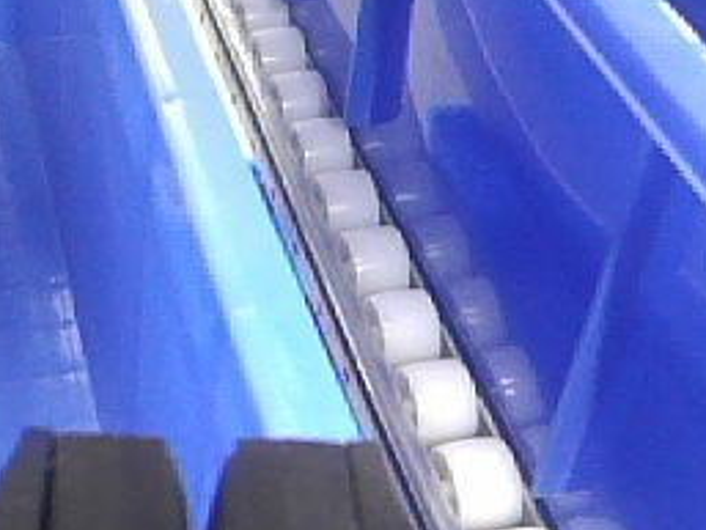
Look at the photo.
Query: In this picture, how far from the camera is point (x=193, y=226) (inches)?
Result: 10.4 inches
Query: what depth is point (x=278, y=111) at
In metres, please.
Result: 0.604 metres
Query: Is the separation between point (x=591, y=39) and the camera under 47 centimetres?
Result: Yes
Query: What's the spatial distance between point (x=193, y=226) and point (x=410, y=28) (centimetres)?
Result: 24.6 centimetres
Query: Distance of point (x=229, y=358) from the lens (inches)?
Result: 9.6 inches
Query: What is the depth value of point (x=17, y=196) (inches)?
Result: 19.3 inches
